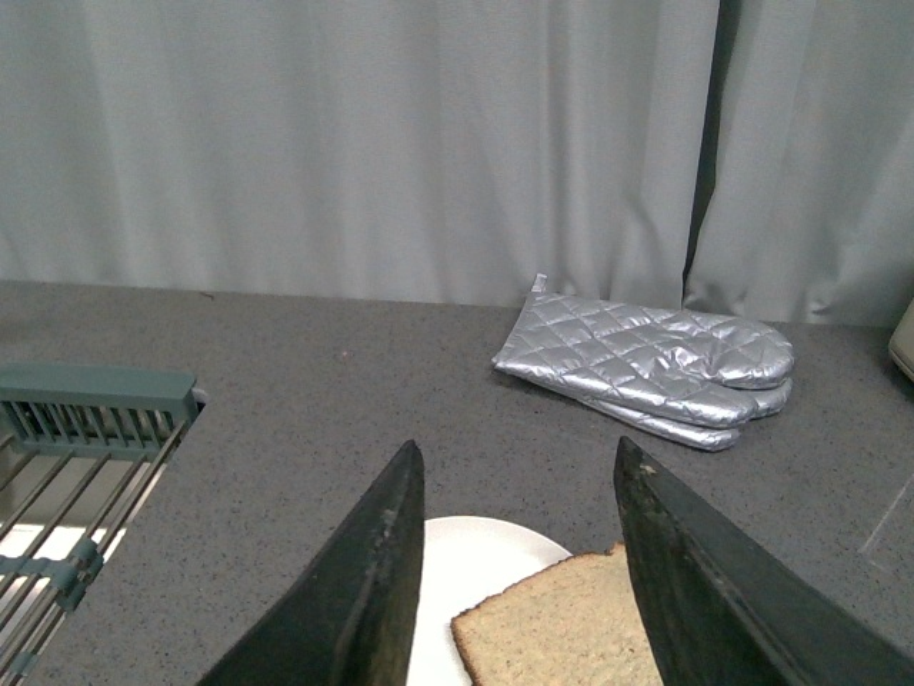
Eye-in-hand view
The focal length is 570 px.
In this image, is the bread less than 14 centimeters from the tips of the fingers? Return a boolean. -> false
